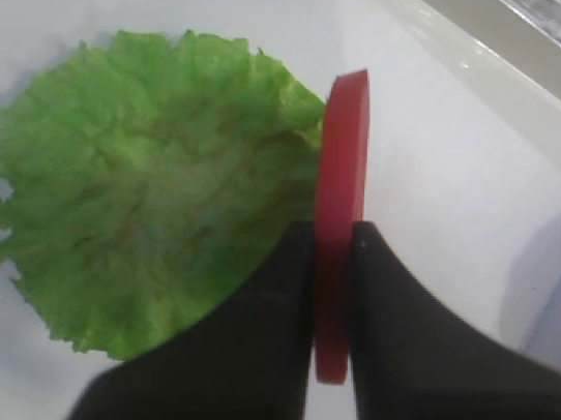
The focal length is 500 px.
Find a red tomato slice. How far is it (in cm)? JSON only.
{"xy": [341, 183], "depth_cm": 10.7}
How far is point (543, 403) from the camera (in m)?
0.051
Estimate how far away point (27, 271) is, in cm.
16.5
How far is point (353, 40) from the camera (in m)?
0.205
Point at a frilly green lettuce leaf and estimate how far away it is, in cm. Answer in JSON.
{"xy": [156, 192], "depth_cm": 17.1}
